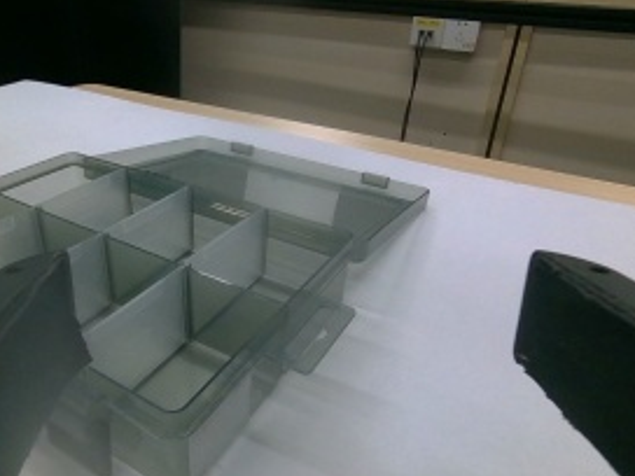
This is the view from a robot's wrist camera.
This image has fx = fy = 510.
How far away from the viewer does the spot at pixel (570, 355) sit? -> The spot at pixel (570, 355) appears at a camera distance of 8.4cm.
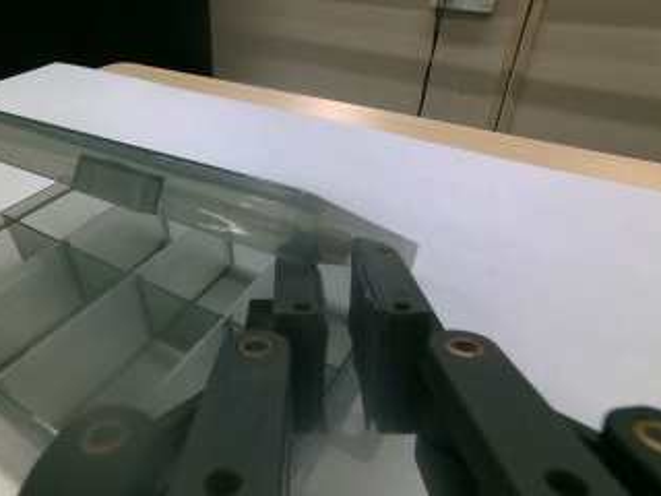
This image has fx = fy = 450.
How far away from the viewer does the spot at pixel (137, 300) sit? -> The spot at pixel (137, 300) appears at a camera distance of 18.4cm.
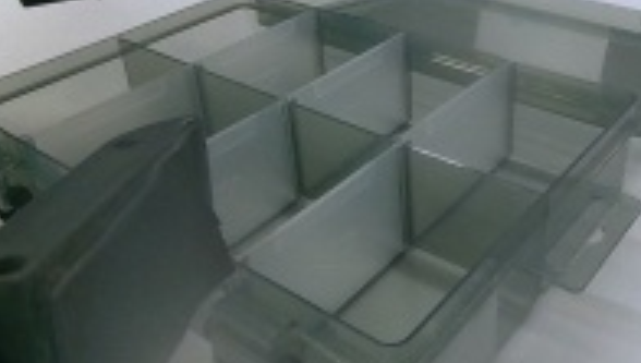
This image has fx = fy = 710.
How far away from the viewer does the spot at pixel (384, 217) sit? -> The spot at pixel (384, 217) appears at a camera distance of 21.5cm.
